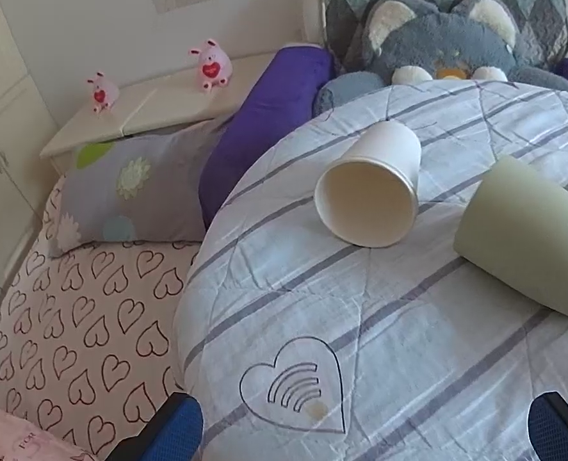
> What's the distance to the spot at (294,2) from the camera position?
About 115.4cm.
> Which is nearer in depth, the spot at (486,143) or the spot at (126,173)?
The spot at (486,143) is closest.
> What depth would a depth sensor at the camera report for the spot at (24,321)?
It's about 100.7cm away.
> Between the spot at (206,342) and the spot at (303,134), which is further from where the shot was taken?
The spot at (303,134) is further.
> What's the distance from my viewpoint to the spot at (212,315)?
28.2cm.
